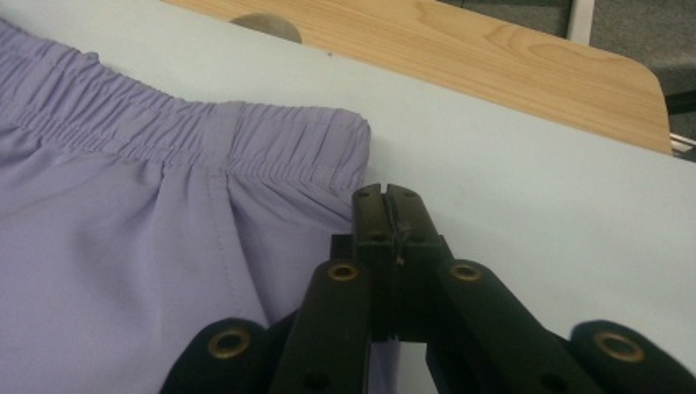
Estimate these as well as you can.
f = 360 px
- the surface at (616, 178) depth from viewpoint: 16.9 cm.
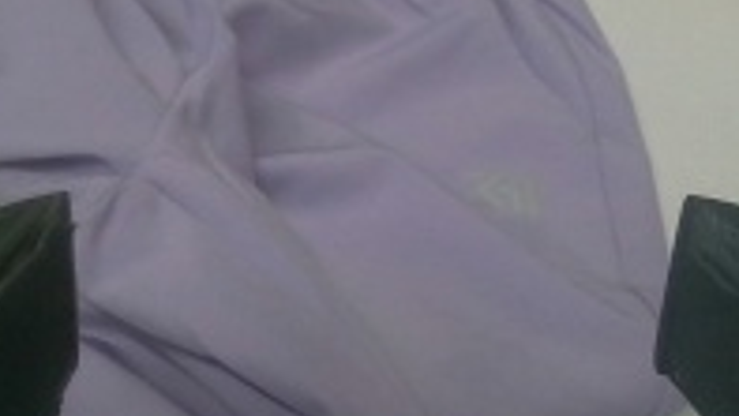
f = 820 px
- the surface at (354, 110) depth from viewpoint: 27.4 cm.
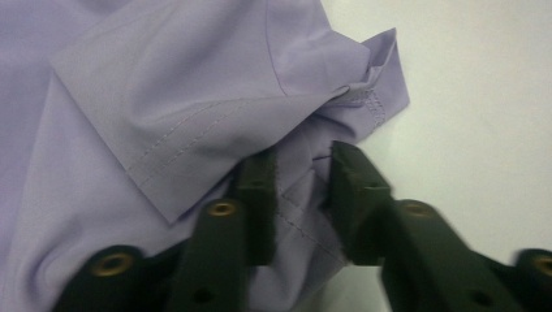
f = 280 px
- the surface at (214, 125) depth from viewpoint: 9.7 cm.
